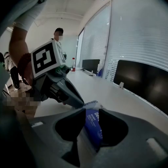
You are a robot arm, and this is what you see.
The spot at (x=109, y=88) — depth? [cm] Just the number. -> 36.1
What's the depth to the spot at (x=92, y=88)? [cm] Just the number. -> 34.9
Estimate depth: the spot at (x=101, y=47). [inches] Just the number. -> 23.6
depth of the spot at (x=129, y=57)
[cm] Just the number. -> 28.9
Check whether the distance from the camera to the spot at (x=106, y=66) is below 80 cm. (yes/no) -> yes
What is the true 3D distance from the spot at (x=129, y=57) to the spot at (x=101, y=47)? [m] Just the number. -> 0.460
